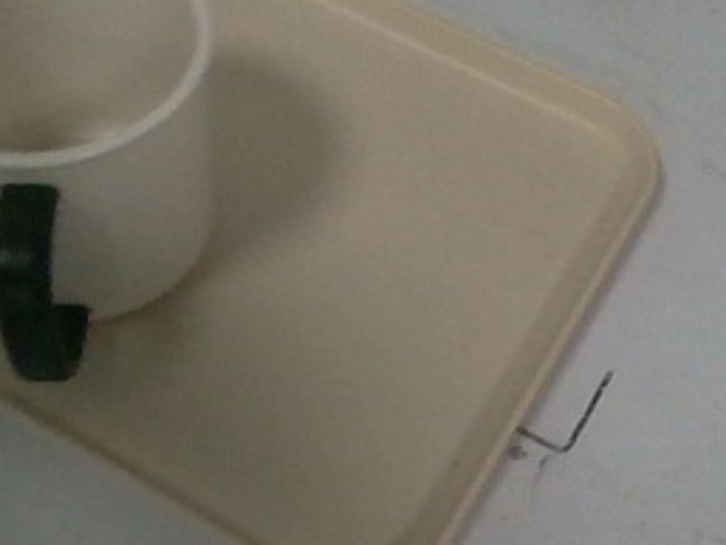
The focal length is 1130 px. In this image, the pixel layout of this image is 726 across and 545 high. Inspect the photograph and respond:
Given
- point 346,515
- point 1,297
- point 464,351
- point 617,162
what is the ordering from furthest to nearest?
point 617,162, point 464,351, point 346,515, point 1,297

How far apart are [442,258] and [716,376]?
0.326 ft

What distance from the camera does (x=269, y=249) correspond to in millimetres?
384

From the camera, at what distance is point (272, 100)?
1.397 ft

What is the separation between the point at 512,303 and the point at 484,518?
3.09 inches

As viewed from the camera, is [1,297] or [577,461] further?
[577,461]

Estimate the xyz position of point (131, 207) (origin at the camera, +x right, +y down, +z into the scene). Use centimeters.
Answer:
(-6.5, -1.8, 31.6)

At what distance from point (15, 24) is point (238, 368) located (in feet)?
0.425

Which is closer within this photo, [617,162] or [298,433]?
[298,433]

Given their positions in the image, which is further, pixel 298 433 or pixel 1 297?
pixel 298 433

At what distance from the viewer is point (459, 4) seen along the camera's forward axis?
46.7cm

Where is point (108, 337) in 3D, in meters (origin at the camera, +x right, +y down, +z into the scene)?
(-0.081, 0.021, 0.358)

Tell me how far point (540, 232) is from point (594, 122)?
55mm

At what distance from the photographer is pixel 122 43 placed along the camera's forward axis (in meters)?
0.373

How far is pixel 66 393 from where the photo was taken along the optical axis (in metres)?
0.346

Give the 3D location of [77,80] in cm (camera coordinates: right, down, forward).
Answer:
(-9.9, -6.6, 39.5)

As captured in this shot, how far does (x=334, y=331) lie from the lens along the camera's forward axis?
0.368 metres

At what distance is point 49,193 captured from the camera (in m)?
0.296

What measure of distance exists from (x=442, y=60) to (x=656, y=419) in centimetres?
16.4

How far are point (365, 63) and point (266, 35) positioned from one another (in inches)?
1.60

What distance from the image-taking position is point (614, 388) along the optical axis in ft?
1.211

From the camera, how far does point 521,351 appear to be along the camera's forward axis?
0.371 metres

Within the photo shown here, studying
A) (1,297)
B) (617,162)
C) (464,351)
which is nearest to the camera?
(1,297)
